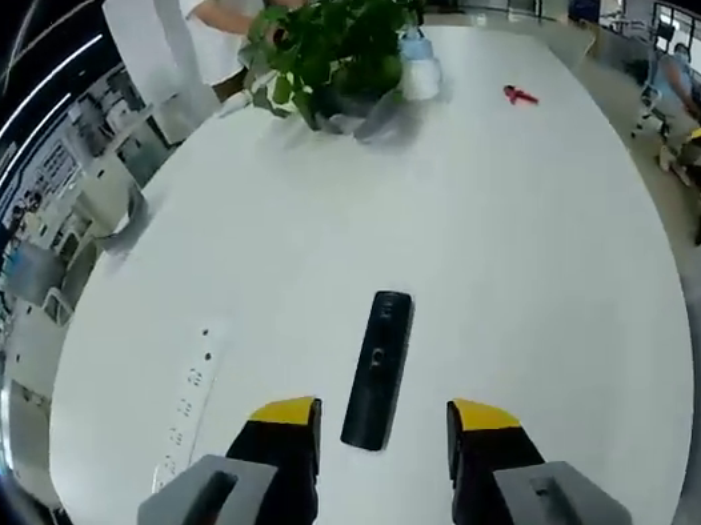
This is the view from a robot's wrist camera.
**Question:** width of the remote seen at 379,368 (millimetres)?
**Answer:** Best guess: 41 mm.

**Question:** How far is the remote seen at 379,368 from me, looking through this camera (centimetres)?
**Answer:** The depth is 23.7 cm.

